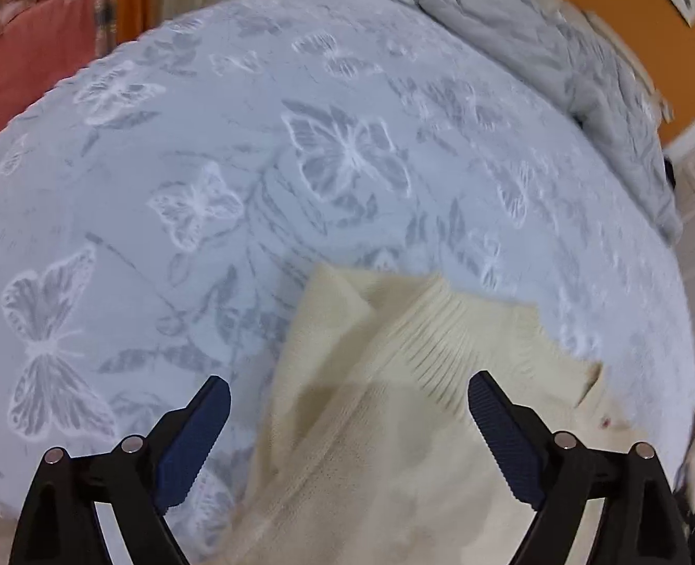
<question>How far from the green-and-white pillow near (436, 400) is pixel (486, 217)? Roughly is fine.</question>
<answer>no green-and-white pillow in this image</answer>
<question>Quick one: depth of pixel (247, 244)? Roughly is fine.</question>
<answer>about 22 cm</answer>
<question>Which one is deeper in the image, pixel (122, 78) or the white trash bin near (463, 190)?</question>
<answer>not in this picture</answer>
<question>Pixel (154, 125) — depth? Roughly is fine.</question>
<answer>about 22 cm</answer>
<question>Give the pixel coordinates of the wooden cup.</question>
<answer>not in this picture</answer>
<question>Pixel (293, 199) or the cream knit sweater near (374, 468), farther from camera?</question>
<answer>pixel (293, 199)</answer>
